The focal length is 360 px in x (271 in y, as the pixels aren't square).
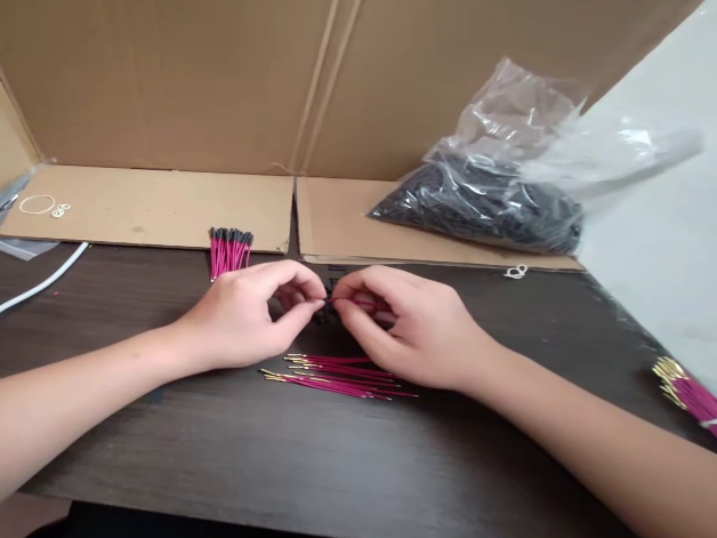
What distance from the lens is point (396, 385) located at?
13.91 inches

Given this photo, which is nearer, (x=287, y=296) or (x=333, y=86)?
(x=287, y=296)

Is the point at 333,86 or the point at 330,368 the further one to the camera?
the point at 333,86

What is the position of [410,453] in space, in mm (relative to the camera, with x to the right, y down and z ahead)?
(33, 181, 315)

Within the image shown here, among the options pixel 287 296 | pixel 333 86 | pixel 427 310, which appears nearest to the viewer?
pixel 427 310

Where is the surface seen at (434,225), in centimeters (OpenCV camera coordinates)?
(8.5, -7.1, 51.0)

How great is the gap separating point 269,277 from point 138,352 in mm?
122

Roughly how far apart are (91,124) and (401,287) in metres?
0.466

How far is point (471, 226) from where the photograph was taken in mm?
489

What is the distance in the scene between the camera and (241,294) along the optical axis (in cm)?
25.9

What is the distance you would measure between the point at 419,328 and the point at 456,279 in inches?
8.25

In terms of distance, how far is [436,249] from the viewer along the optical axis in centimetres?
50.8

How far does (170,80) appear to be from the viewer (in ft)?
1.197

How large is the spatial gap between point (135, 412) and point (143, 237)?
9.95 inches

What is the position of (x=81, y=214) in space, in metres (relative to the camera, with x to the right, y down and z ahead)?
(-0.335, -0.089, 0.366)

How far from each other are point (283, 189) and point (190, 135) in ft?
0.531

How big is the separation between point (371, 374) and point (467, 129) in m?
0.366

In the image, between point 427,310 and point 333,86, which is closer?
point 427,310

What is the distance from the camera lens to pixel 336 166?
549 mm

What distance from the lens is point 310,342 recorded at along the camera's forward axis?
1.361 ft

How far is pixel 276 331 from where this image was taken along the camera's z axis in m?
0.285

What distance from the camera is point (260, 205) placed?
1.553 feet

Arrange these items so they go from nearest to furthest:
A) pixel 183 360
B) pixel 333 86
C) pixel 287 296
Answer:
pixel 183 360, pixel 287 296, pixel 333 86
